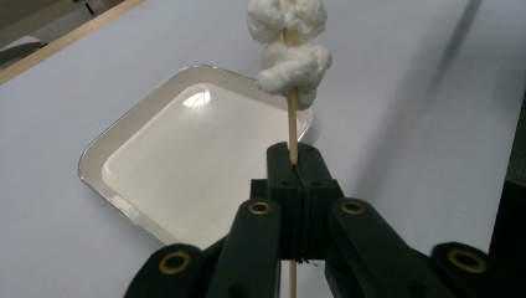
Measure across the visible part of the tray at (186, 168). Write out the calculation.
True size ≈ 15.2 cm
Edge pixels: (135, 221), (236, 73)
Size in the image = √((236 - 135)² + (221 - 73)²) = 179 px
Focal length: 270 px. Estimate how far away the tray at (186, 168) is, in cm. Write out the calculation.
Distance = focal length × true size / size in the image = 270 × 15.2 / 179 = 22.9 cm
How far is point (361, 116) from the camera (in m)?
0.23
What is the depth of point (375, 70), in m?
0.26
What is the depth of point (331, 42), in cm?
29.6
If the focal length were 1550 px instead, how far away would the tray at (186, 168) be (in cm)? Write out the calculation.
Distance = focal length × true size / size in the image = 1550 × 15.2 / 179 = 131.6 cm
